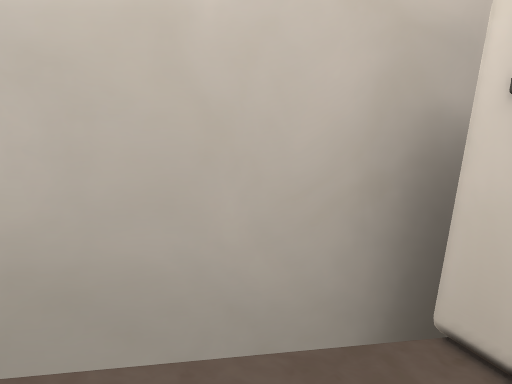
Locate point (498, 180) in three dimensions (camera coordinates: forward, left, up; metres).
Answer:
(0.629, -0.378, 0.018)

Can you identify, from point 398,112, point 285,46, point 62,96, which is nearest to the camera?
point 62,96

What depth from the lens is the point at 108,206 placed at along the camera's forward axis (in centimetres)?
72.3

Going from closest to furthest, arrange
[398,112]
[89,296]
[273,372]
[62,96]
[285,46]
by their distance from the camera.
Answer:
[273,372]
[62,96]
[89,296]
[285,46]
[398,112]

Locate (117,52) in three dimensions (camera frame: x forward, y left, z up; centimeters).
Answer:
(68.6, 23.6, 23.7)

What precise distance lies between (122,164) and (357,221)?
1.723 feet

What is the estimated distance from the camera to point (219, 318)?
2.749 ft

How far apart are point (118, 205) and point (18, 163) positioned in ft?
0.56

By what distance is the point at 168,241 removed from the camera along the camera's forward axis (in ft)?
2.53

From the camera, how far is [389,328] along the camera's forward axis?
1011 millimetres

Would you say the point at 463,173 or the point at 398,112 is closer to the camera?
the point at 463,173

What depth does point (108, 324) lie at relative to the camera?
75.8cm

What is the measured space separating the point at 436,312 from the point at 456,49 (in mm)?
608

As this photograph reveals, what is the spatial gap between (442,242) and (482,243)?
0.40m

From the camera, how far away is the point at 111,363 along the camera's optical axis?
772 mm

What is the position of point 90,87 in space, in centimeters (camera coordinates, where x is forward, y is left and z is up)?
(68.0, 27.9, 17.6)

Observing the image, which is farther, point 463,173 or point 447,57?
point 447,57

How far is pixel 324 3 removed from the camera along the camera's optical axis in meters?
0.81

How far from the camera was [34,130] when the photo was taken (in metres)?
0.66

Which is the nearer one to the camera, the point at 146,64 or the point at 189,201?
the point at 146,64

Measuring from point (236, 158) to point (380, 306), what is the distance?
52.6 centimetres

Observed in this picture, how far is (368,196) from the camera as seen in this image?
3.024ft

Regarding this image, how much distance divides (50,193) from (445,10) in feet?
2.98
